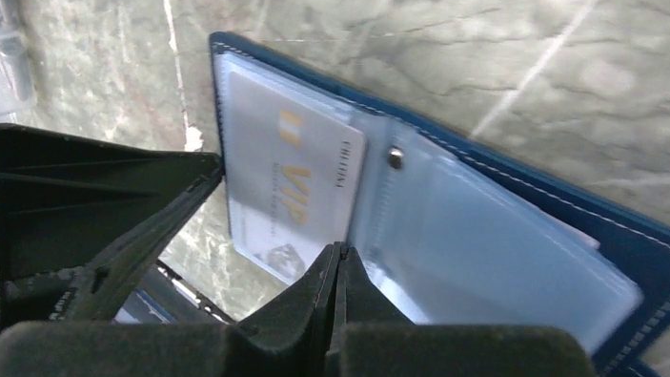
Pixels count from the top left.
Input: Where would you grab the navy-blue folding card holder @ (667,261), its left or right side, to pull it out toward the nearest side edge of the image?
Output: right
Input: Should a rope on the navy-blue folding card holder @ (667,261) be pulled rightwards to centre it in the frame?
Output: no
